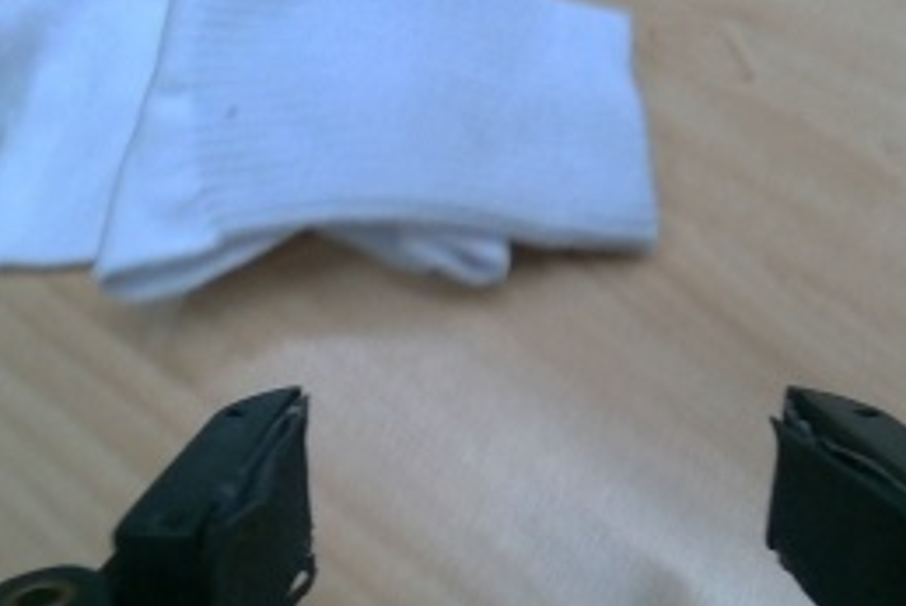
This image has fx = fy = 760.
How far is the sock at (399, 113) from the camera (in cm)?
18.2
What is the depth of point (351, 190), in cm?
16.8
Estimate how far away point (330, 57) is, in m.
0.181
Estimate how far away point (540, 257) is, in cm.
18.1
